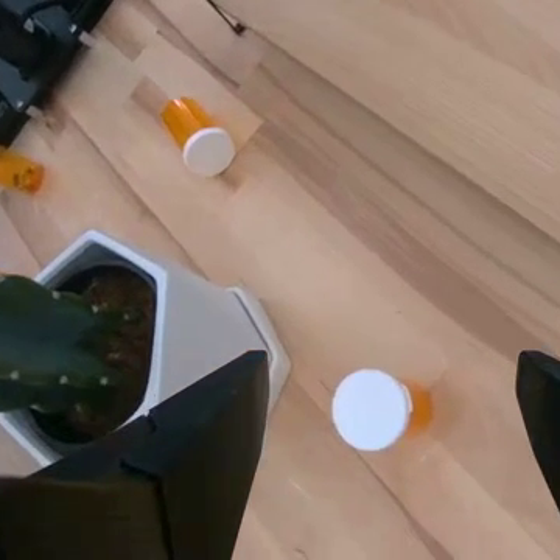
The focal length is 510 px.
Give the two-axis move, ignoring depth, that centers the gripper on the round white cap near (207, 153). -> left 136 millimetres; up 7 millimetres
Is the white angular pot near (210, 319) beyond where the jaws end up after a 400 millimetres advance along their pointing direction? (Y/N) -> N
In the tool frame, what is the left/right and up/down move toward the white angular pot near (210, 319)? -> left 97 millimetres; down 75 millimetres
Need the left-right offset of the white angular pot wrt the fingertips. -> left 97 millimetres
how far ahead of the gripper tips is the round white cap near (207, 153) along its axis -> ~360 millimetres
